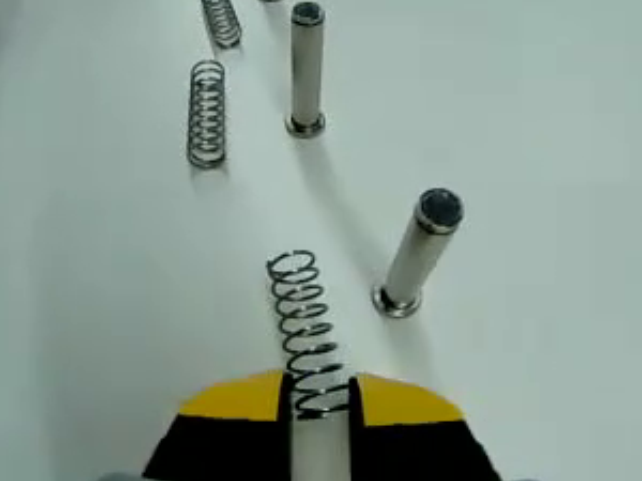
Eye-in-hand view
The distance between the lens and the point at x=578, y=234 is 16.7cm.
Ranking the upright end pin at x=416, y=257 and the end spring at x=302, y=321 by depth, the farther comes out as the end spring.
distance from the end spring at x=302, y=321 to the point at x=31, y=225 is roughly 11.6cm
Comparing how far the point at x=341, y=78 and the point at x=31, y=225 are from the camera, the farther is the point at x=341, y=78.
